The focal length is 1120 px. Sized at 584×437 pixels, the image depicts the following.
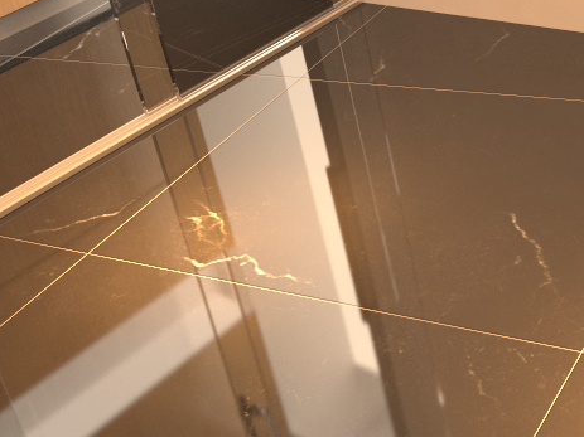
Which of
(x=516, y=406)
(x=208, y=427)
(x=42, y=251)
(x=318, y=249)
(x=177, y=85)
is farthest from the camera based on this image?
(x=177, y=85)

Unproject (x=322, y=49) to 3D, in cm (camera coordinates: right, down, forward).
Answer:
(10, -57, 374)

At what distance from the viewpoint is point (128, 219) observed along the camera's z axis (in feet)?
9.96

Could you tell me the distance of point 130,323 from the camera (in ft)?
8.59

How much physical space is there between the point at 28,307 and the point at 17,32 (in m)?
2.10

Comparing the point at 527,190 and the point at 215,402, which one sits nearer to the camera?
the point at 215,402

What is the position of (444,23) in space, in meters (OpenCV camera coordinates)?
(0.51, -0.66, 3.71)

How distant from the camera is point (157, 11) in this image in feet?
11.2

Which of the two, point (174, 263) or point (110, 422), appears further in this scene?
point (174, 263)

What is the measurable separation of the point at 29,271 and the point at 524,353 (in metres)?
1.33

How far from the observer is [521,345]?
7.32ft

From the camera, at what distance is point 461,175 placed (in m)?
2.84

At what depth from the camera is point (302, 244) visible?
273cm

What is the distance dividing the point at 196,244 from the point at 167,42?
0.89 m

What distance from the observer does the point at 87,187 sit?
10.7 ft

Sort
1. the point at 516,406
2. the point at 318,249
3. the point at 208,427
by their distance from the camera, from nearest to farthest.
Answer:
the point at 516,406, the point at 208,427, the point at 318,249

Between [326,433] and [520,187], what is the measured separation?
899 mm

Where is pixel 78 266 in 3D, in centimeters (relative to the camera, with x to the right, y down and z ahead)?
(-53, 12, 289)

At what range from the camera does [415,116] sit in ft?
10.4

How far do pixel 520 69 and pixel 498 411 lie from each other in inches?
57.7

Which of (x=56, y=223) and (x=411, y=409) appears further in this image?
(x=56, y=223)

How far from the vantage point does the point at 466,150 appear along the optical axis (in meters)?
2.94

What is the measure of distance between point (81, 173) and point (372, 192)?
949mm
